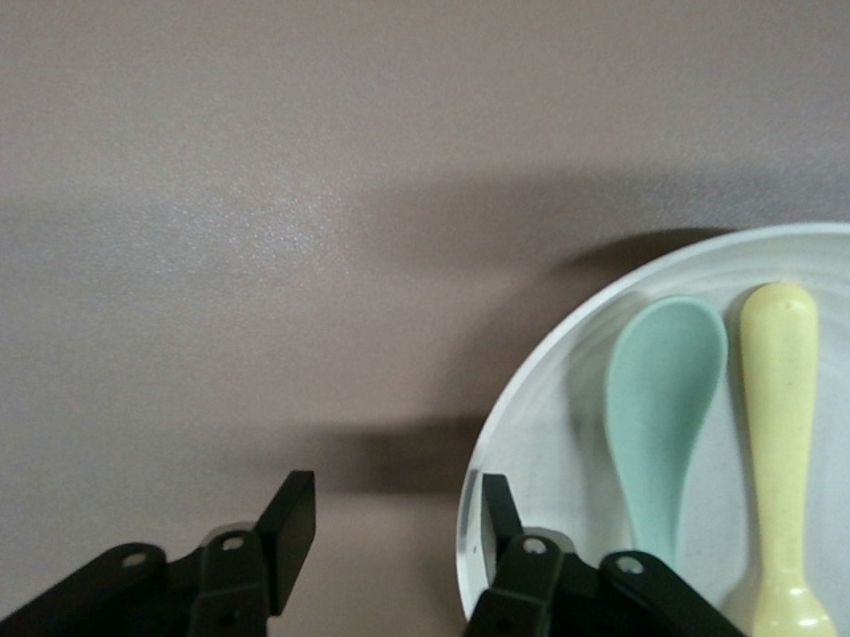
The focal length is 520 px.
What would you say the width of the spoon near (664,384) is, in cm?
roughly 3.2 cm

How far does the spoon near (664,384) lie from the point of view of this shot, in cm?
I'd say 16.3 cm.

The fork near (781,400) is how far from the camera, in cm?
About 16.7 cm.

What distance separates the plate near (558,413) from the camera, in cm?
Roughly 17.5 cm from the viewpoint.

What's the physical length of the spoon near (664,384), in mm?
Maybe 76 mm.

